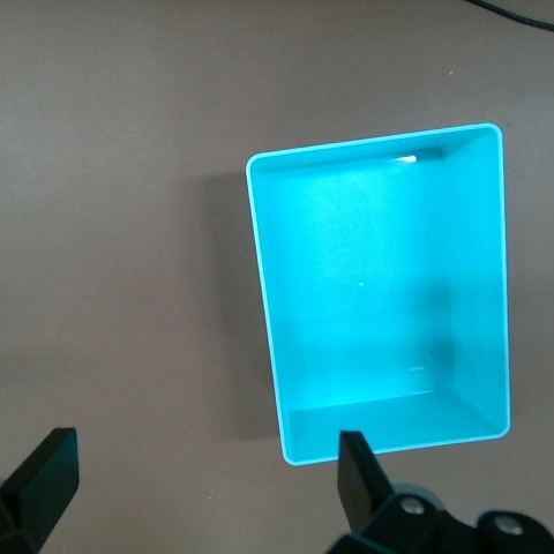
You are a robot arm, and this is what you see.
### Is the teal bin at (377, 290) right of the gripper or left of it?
right

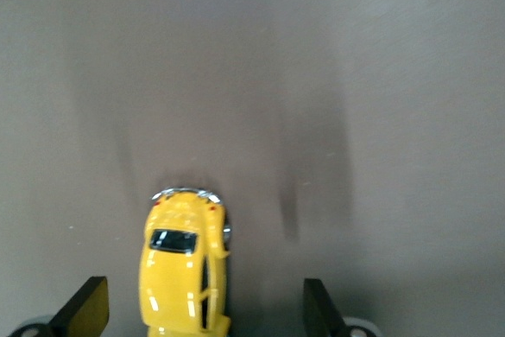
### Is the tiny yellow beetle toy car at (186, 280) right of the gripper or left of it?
left

